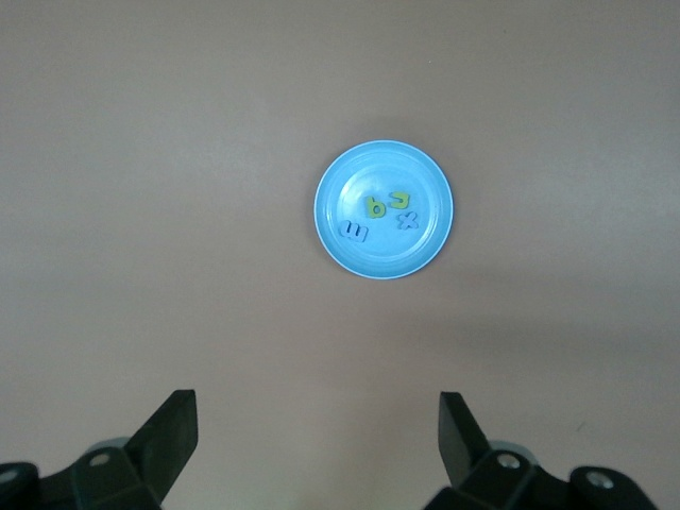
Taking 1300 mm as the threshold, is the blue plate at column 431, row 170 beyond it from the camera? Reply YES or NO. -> NO
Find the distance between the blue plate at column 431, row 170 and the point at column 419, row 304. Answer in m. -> 0.200 m
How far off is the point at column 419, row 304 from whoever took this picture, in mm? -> 630 mm
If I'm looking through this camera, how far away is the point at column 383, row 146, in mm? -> 589 mm
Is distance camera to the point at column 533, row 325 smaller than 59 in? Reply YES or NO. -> YES
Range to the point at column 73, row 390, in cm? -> 68.7 cm
